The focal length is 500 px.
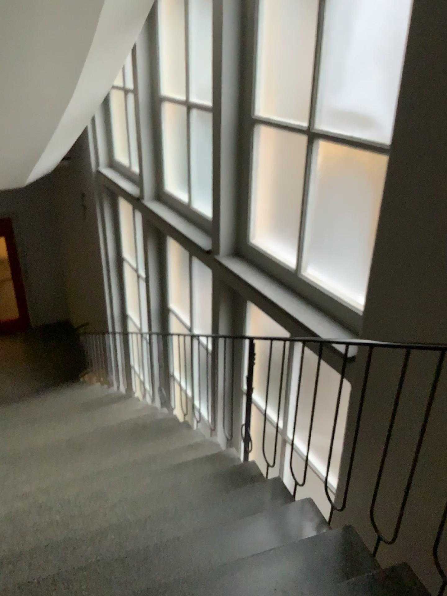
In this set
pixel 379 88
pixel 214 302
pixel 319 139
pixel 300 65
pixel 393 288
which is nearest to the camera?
pixel 393 288

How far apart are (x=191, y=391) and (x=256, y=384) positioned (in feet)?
4.26

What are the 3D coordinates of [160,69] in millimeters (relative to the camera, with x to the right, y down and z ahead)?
(-563, -2015, 4539)

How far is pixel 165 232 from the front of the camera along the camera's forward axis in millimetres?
4637

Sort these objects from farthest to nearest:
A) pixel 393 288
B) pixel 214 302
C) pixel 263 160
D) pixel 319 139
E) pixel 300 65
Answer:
pixel 214 302 > pixel 263 160 > pixel 300 65 > pixel 319 139 > pixel 393 288

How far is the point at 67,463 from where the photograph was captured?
357 centimetres

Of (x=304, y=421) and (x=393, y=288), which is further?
(x=304, y=421)

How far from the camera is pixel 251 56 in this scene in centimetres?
315

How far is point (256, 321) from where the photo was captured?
3365 mm

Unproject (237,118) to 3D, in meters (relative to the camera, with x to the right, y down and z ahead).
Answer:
(0.10, -1.14, 3.29)

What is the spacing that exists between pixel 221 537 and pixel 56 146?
4.01 m

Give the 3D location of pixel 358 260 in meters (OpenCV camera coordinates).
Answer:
(0.71, -0.16, 2.60)

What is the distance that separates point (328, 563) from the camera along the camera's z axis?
1.82m

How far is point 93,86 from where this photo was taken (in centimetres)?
408

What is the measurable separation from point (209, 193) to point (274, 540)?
9.68ft

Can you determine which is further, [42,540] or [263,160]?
[263,160]

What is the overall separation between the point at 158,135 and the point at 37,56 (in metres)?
1.57

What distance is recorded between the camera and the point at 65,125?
15.4 feet

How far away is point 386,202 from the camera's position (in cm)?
201

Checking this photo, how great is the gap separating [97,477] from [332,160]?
237 centimetres

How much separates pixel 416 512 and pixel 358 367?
66 centimetres

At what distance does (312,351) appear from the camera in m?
2.33

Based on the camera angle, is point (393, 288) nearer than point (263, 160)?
Yes
